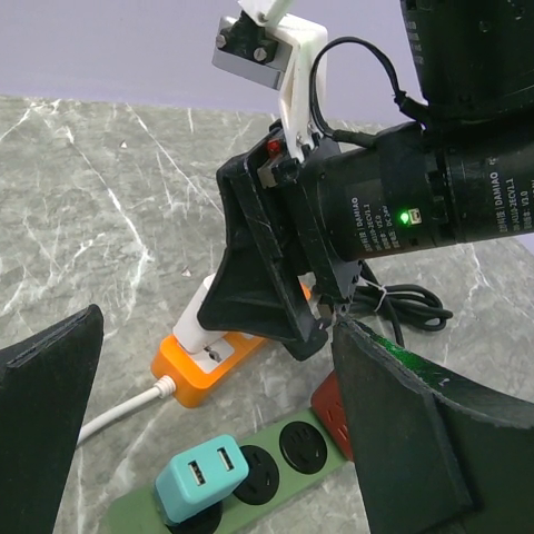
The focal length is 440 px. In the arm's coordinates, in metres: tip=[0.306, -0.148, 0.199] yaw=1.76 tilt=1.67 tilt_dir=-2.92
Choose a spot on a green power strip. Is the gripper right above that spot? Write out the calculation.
Green power strip: pixel (131, 514)
Going straight down, the gripper lands at: (125, 496)
Offset right in the picture: about 0.002 m
Offset up in the picture: about -0.018 m
Picture right, in the arm's axes = (cos(yaw), sin(yaw)) = (cos(1.76), sin(1.76)) = (-0.188, 0.982)
Picture up, in the arm's axes = (-sin(yaw), cos(yaw)) = (-0.982, -0.188)
Move = offset right * picture right + offset up * picture up = 0.002 * (-0.188, 0.982) + (-0.018) * (-0.982, -0.188) = (0.017, 0.005) m
Goal = tip + move = (0.306, -0.148) + (0.017, 0.005) = (0.323, -0.143) m
Length of the move = sqrt(0.017^2 + 0.005^2) = 0.018 m
Lined up (within 0.02 m)? 0.018 < 0.02, so yes
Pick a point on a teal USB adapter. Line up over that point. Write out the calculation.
Teal USB adapter: pixel (201, 475)
Going straight down, the gripper lands at: (125, 496)
Offset right in the picture: about 0.029 m
Offset up in the picture: about -0.009 m (as if seen from straight overhead; perspective puts the point's pixel above the landing spot)
Picture right, in the arm's axes = (cos(yaw), sin(yaw)) = (cos(1.76), sin(1.76)) = (-0.188, 0.982)
Picture up, in the arm's axes = (-sin(yaw), cos(yaw)) = (-0.982, -0.188)
Move = offset right * picture right + offset up * picture up = 0.029 * (-0.188, 0.982) + (-0.009) * (-0.982, -0.188) = (0.003, 0.030) m
Goal = tip + move = (0.306, -0.148) + (0.003, 0.030) = (0.309, -0.118) m
Length of the move = sqrt(0.003^2 + 0.030^2) = 0.030 m
Lined up before moving (within 0.02 m)? 0.030 >= 0.02, so no
